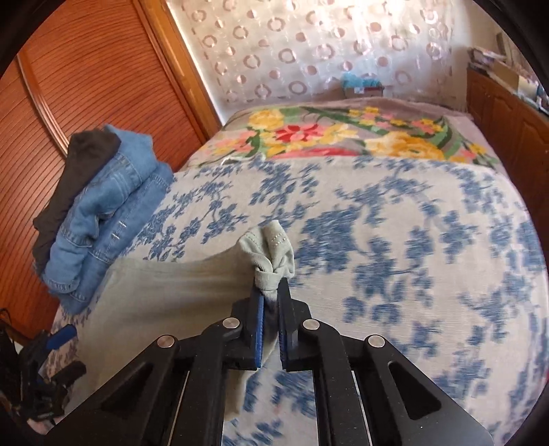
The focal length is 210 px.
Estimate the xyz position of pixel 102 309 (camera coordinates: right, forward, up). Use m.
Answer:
(-0.176, 0.159, -0.087)

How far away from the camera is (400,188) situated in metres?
0.173

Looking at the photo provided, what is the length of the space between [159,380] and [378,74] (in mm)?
1918

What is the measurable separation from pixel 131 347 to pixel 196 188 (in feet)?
0.707

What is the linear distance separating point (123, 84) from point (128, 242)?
875 millimetres

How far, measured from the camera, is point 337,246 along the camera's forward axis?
15.9cm

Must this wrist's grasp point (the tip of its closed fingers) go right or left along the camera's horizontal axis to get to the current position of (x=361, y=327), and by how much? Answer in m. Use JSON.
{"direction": "right", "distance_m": 0.058}

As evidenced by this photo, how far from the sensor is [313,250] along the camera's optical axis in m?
0.164

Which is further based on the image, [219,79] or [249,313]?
[219,79]

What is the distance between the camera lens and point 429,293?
4.33 inches

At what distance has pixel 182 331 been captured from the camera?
140 millimetres

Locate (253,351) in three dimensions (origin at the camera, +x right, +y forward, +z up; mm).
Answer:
(-5, 65, -44)

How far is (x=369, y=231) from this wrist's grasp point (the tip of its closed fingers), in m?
0.092

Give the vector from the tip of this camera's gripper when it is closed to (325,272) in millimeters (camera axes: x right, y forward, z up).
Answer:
(40, 20, 3)

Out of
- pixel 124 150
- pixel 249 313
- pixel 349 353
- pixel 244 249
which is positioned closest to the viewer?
pixel 349 353

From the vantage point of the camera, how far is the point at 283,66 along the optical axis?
140.0cm

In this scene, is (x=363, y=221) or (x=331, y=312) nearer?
(x=331, y=312)

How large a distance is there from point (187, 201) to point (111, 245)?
4.93 inches

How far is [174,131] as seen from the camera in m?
0.952

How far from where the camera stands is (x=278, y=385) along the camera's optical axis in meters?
0.107

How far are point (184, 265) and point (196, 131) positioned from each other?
3.754ft

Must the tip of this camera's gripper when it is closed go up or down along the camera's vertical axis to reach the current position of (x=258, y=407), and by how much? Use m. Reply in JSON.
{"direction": "down", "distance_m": 0.080}

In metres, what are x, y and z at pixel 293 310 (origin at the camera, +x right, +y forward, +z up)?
(0.011, 0.087, -0.036)

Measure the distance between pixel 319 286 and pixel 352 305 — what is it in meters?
0.028

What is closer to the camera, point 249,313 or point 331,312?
point 249,313

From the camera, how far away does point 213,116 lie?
1.893m

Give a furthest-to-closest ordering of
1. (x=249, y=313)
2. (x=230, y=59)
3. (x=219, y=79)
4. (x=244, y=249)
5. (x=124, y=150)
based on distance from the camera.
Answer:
(x=219, y=79) > (x=230, y=59) > (x=124, y=150) > (x=244, y=249) > (x=249, y=313)
